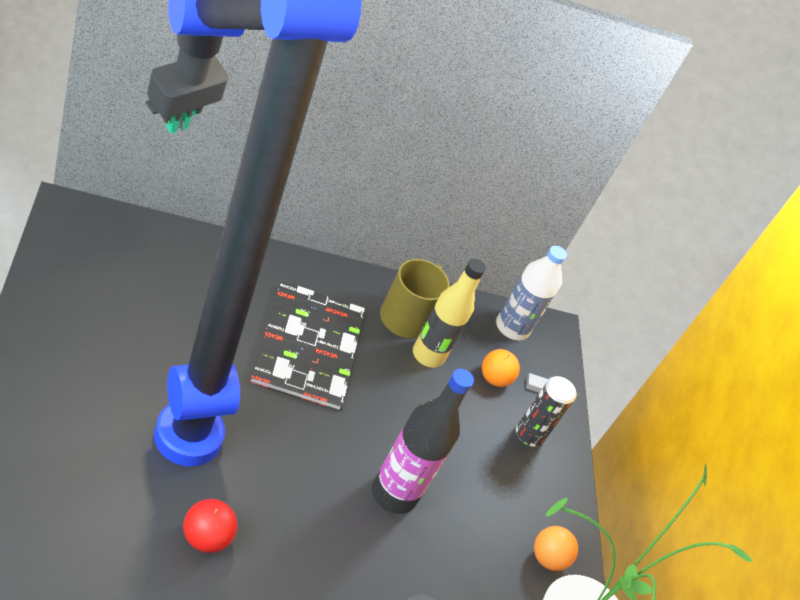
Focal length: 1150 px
Query: closer one? the book located at [309, 346] / the point at [525, 170]
Result: book located at [309, 346]
Query: Let me check the distance from the mug located at [407, 306] to the book located at [309, 346]. (Unit: metres) Number only.
Result: 0.18
Query: For the log: distance between the ball located at [556, 548] and the can located at [545, 411]? (Unit: metres) Number only.
Result: 0.23
